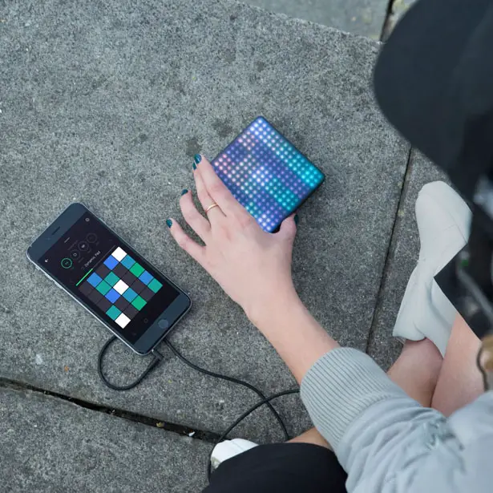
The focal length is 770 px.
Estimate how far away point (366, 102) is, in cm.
87.9
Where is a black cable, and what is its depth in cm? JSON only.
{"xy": [207, 373], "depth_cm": 84.5}
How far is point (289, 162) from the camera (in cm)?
84.7
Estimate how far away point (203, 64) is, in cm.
87.9
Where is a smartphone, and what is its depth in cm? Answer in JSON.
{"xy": [109, 278], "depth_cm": 83.0}
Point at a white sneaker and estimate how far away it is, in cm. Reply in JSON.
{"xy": [433, 258], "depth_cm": 82.2}
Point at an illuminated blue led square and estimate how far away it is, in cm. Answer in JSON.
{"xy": [267, 174], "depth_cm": 84.5}
